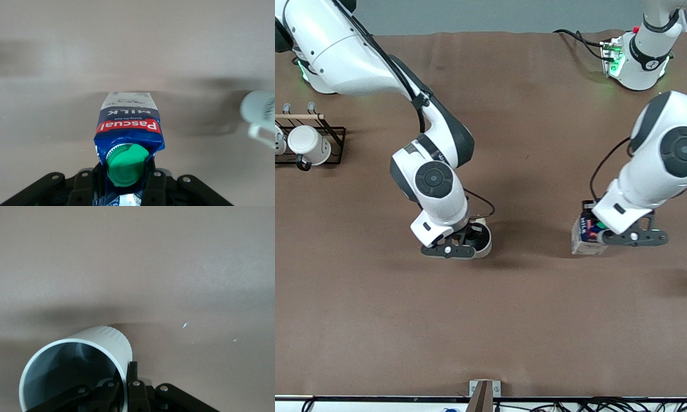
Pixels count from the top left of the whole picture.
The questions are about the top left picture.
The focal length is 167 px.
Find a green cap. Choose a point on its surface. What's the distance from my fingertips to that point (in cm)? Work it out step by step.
Where the fingertips would meet: pixel (128, 167), depth ≈ 16.4 cm
Green cap: pixel (125, 165), depth ≈ 12.0 cm
Forward = object depth − fingertip depth = 12.0 − 16.4 = -4.4 cm
Right of the fingertips ≈ 0.1 cm
Down from the fingertips ≈ -1.8 cm
Straight-line distance = √(forward² + right² + down²) = √((-4.4)² + 0.1² + (-1.8)²) = 4.8 cm
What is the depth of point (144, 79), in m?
0.370
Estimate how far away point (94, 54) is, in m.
0.357
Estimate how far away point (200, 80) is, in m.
0.374
